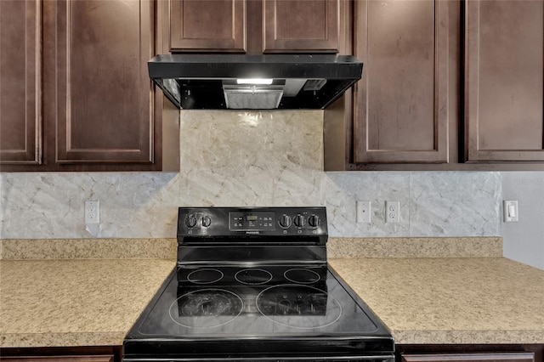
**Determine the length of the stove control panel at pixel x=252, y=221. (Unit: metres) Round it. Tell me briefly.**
I make the stove control panel at pixel x=252, y=221 about 0.7 m.

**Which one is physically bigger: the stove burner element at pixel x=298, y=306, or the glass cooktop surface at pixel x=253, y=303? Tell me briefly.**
The glass cooktop surface is bigger.

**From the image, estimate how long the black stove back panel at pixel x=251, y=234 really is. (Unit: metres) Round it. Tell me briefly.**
0.7 m end to end.

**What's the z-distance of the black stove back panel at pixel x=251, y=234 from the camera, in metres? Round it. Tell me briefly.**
Roughly 1.8 m from the viewpoint.

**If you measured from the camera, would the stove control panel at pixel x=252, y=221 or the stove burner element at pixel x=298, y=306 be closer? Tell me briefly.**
The stove burner element is closest.

